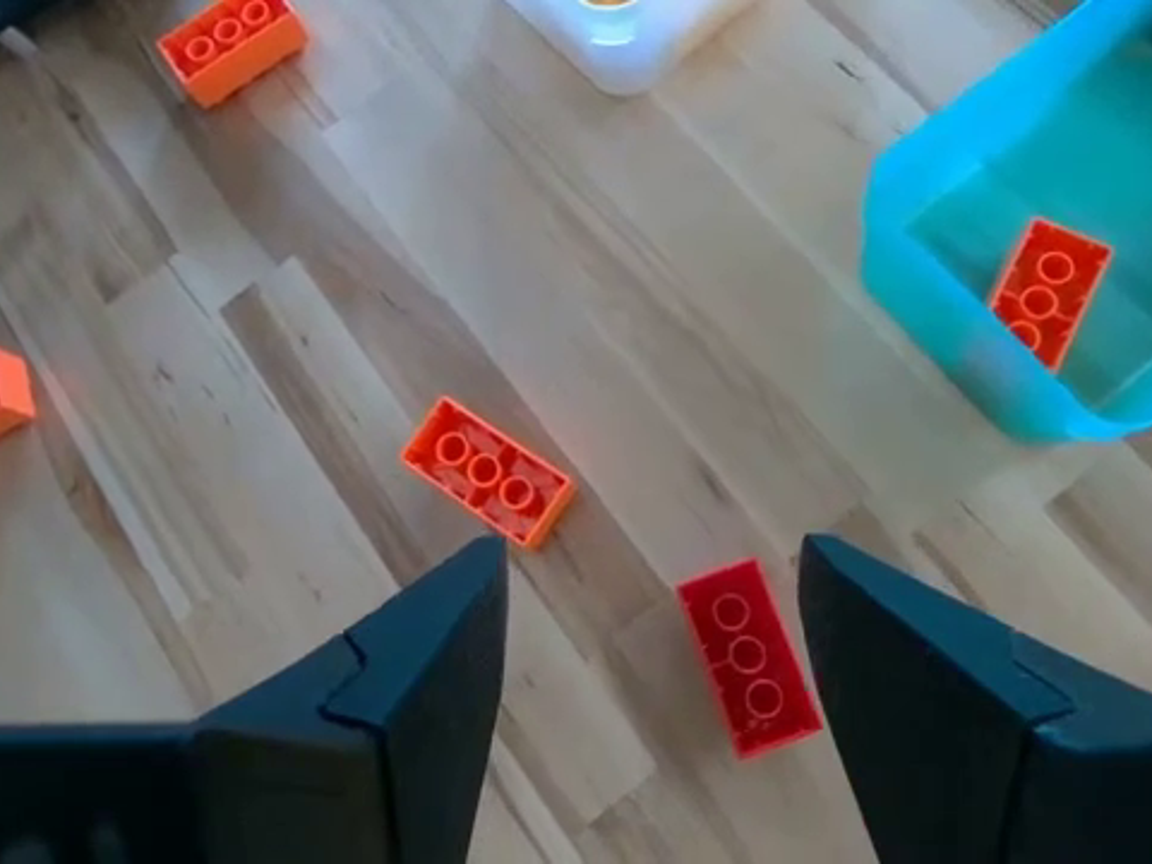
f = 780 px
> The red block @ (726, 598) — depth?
28.9cm.
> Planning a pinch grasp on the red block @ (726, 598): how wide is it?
3.1cm.
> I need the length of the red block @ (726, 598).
6.4cm.
